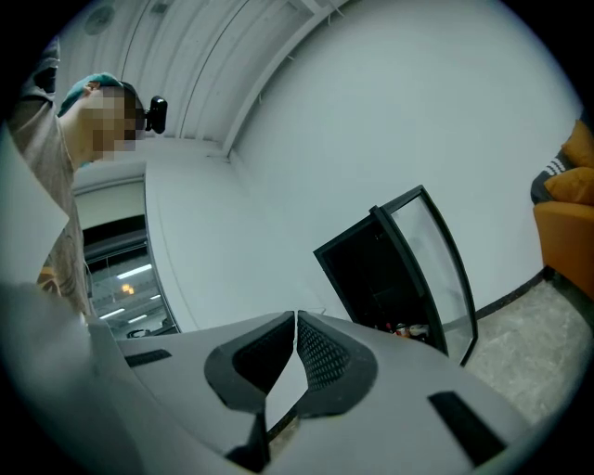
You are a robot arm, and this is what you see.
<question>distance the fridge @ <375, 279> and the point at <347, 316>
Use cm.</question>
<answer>52.8</answer>
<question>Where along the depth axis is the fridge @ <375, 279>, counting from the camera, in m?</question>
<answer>0.787</answer>
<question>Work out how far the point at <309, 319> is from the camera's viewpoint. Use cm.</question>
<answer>8.8</answer>
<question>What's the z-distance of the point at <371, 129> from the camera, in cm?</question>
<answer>72.3</answer>
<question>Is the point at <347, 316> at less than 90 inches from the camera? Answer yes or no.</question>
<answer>Yes</answer>
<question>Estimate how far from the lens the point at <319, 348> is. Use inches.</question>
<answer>2.8</answer>
